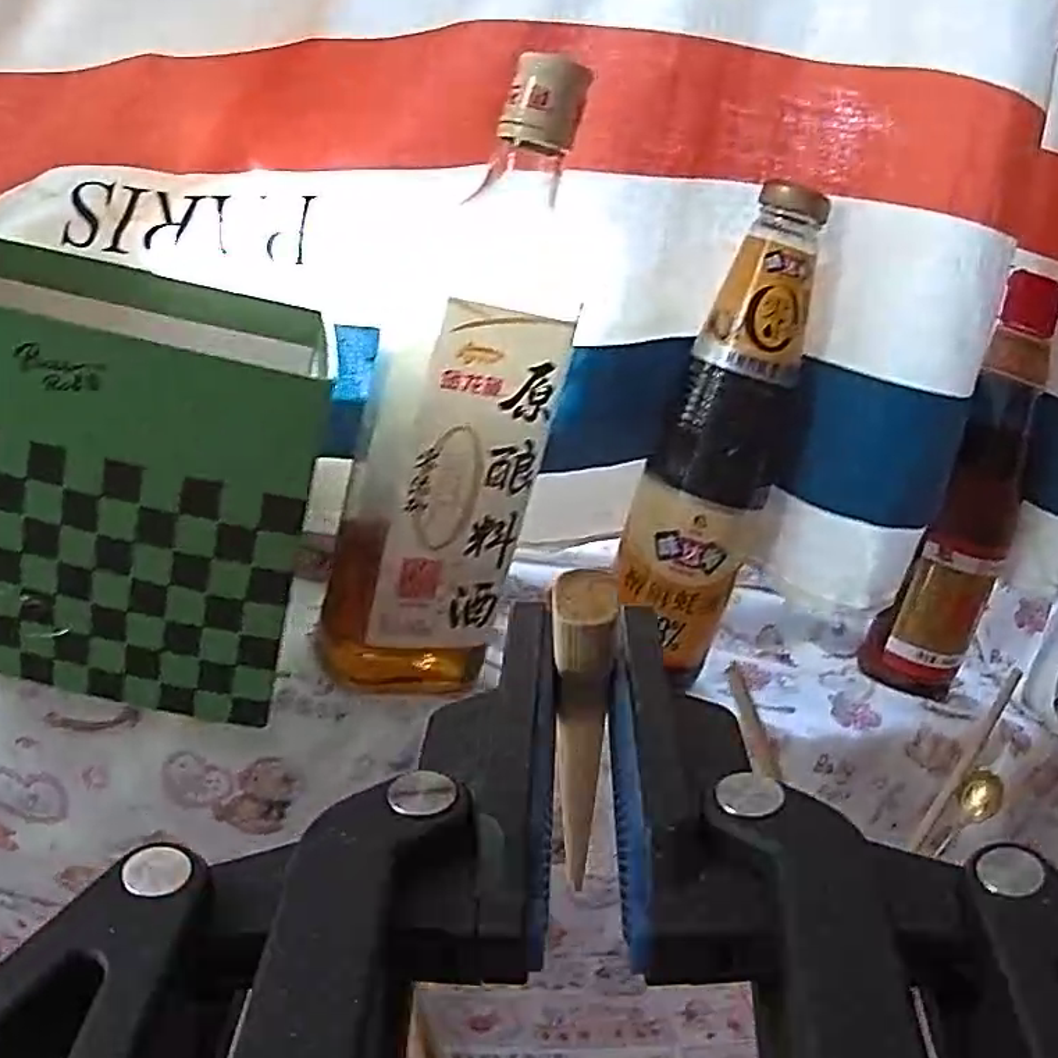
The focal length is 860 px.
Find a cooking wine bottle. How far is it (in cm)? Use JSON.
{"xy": [470, 373], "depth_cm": 30.0}
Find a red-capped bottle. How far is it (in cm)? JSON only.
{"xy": [918, 643], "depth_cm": 44.7}
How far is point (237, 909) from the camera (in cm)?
6.2
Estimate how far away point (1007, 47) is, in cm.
31.8
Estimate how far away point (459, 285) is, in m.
0.293
